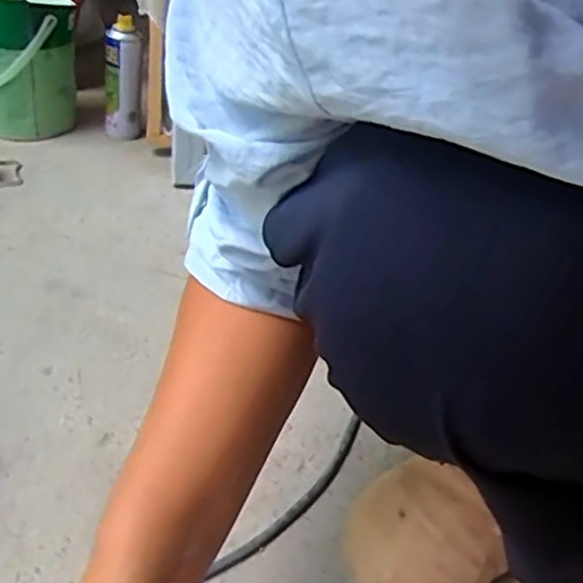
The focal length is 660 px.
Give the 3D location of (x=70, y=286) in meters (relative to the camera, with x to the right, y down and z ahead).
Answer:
(-0.231, -0.005, 0.683)

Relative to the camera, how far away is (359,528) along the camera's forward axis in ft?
1.49

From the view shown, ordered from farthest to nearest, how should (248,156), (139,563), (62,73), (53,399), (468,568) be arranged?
1. (62,73)
2. (53,399)
3. (468,568)
4. (139,563)
5. (248,156)

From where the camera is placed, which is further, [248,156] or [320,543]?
[320,543]

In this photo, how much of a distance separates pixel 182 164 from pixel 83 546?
0.52 m

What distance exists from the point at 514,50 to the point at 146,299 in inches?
23.03

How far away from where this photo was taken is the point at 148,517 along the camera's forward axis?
0.29 m

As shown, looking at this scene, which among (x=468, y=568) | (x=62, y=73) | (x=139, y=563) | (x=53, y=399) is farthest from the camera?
(x=62, y=73)

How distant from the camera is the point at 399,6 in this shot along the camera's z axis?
142mm

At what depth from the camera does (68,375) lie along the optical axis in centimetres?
57.2

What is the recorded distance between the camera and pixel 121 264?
0.72m

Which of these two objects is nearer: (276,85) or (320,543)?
(276,85)

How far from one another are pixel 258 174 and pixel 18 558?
13.59 inches

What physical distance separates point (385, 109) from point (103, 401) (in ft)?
1.51

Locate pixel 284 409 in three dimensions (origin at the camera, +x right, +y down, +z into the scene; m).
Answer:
(-0.004, 0.065, 0.368)

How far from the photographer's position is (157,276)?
715mm

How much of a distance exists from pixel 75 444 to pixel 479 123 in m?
0.46

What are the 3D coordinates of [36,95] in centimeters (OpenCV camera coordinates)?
(-34.9, -26.8, 89.2)

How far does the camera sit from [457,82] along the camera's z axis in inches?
5.51

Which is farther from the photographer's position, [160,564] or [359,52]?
[160,564]

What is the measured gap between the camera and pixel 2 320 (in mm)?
619

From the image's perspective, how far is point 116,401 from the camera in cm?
55.7

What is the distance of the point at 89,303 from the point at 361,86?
0.56 m
